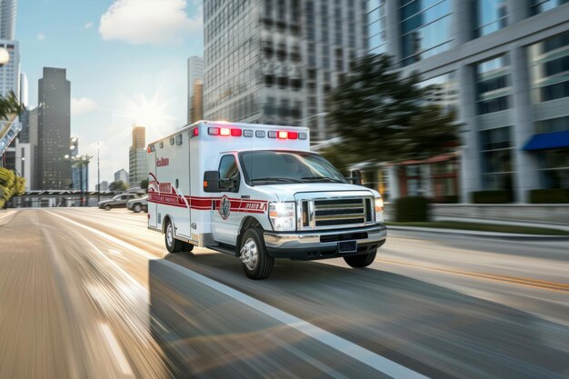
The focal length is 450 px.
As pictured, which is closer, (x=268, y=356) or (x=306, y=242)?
(x=268, y=356)

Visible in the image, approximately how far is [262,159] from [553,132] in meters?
22.5

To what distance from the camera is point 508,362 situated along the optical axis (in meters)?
3.36

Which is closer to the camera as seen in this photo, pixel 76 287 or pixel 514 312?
pixel 514 312

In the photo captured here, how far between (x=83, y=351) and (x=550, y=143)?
1008 inches

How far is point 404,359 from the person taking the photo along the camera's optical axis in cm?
343

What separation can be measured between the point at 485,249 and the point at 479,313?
6.64 metres

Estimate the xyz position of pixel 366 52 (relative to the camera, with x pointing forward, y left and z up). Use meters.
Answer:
(38.50, -7.06, 11.79)

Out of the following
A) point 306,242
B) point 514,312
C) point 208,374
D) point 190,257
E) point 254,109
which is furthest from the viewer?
point 254,109

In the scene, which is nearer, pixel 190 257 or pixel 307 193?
pixel 307 193

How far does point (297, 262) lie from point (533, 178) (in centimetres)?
2118

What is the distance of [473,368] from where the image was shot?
128 inches

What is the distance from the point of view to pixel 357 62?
22422mm

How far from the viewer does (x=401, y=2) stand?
3425cm

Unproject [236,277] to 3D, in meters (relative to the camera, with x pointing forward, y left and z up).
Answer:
(6.91, 0.74, -1.36)

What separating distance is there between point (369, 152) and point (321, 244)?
15.5 m

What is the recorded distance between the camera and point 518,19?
25.1m

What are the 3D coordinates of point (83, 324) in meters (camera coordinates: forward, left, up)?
(4.59, 2.06, -1.39)

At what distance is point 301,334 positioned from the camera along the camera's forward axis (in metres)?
4.05

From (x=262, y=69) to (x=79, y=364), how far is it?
56.7 m

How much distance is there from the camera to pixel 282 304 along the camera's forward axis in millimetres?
5203

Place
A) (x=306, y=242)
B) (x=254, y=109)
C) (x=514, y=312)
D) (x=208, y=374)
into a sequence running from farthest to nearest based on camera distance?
1. (x=254, y=109)
2. (x=306, y=242)
3. (x=514, y=312)
4. (x=208, y=374)

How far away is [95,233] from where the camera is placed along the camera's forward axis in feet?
54.3
